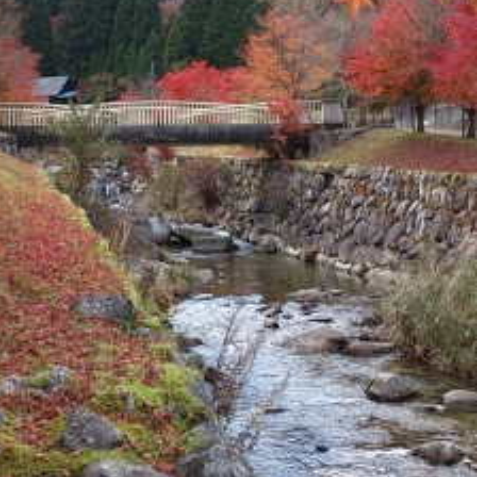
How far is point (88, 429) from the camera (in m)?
3.795
